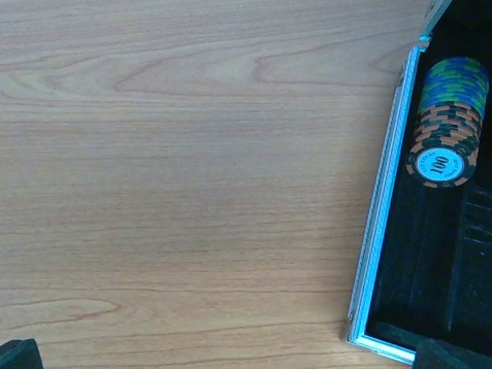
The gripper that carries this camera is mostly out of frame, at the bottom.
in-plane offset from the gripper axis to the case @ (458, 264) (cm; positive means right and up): [14.2, -5.7]
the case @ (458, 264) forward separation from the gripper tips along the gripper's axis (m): 0.141
